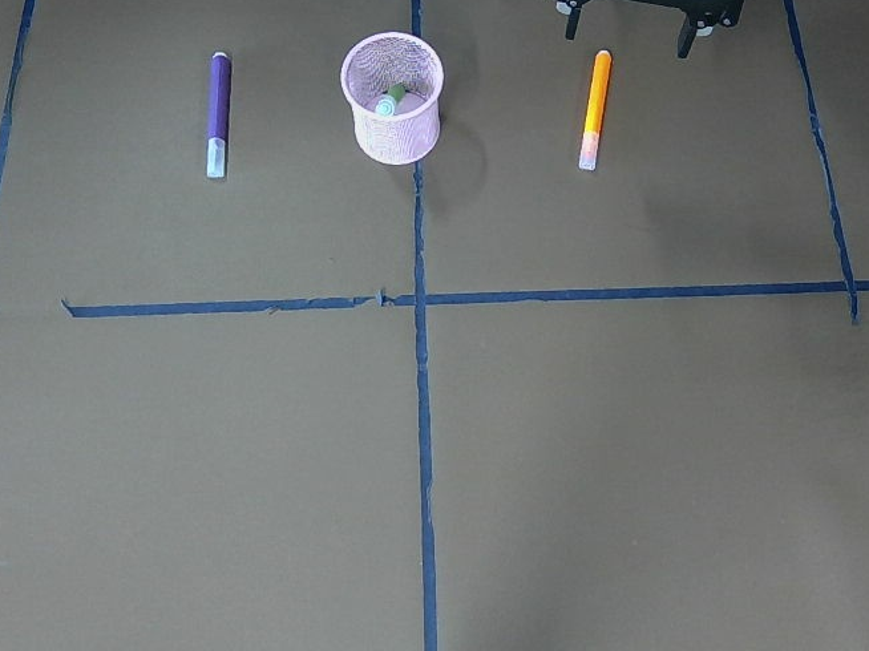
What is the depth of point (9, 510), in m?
0.75
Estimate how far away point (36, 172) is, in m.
0.87
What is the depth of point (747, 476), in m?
0.78
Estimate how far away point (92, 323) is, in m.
0.81
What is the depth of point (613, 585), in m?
0.74
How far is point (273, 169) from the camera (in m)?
0.88
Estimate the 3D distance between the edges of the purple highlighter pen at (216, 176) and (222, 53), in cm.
13.1
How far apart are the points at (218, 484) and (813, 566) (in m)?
0.49
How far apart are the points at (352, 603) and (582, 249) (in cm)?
36.3
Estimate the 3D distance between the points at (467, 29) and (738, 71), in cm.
28.6
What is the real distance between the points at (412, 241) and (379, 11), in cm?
26.1
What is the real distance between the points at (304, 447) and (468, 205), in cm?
26.4
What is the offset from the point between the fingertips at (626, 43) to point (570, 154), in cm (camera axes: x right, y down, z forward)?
-3.1, 8.5, 15.1
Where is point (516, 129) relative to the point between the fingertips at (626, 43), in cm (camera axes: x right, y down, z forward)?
-8.4, 5.9, 16.2
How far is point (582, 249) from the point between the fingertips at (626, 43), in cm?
21.1
